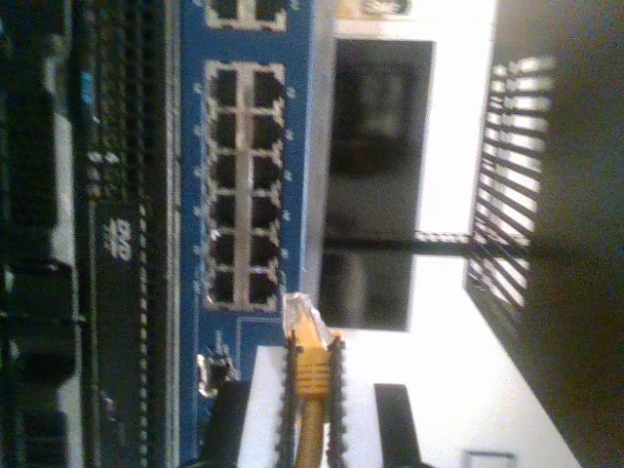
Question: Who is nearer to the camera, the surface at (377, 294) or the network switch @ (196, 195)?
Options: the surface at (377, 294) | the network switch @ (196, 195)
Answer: the network switch @ (196, 195)

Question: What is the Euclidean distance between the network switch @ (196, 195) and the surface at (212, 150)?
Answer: 1.6 centimeters

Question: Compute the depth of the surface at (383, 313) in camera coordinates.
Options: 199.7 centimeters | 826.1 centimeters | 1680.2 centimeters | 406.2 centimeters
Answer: 199.7 centimeters

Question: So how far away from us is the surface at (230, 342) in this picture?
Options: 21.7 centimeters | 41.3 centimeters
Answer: 21.7 centimeters

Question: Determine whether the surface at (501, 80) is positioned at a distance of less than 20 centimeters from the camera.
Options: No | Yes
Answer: No

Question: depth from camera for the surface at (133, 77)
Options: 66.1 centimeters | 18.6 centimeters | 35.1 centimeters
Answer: 18.6 centimeters

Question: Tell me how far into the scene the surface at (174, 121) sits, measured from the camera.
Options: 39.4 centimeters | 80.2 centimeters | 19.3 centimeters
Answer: 19.3 centimeters

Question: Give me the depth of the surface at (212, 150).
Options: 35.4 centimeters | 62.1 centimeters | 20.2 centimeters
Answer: 20.2 centimeters

